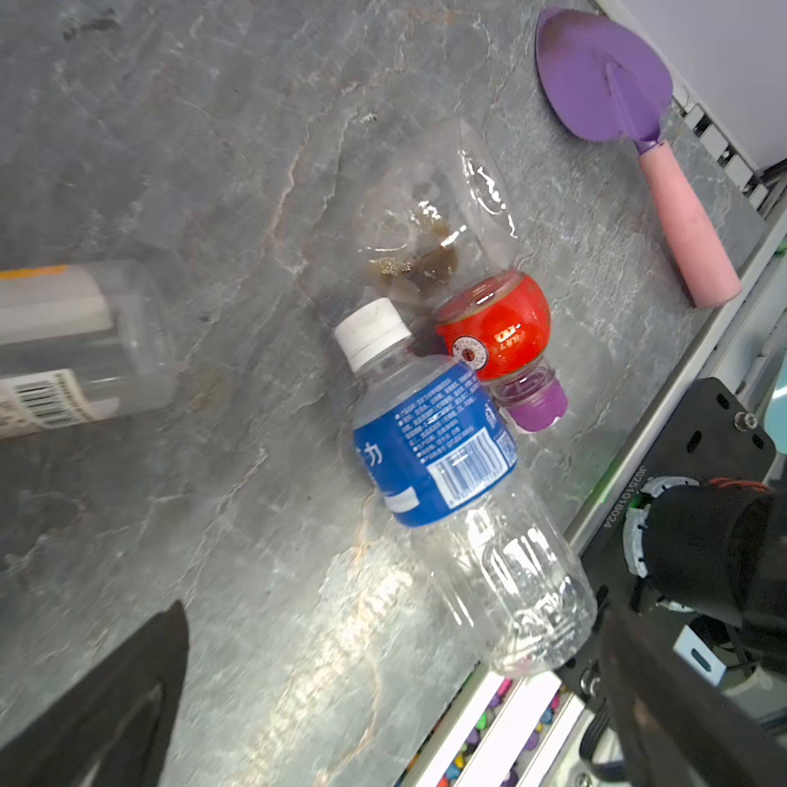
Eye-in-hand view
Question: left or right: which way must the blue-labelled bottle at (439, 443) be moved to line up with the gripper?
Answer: left

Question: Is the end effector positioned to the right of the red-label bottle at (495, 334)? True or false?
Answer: false

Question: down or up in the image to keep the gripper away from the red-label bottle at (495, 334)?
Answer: down

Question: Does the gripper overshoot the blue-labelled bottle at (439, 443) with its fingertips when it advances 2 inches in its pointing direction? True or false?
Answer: false

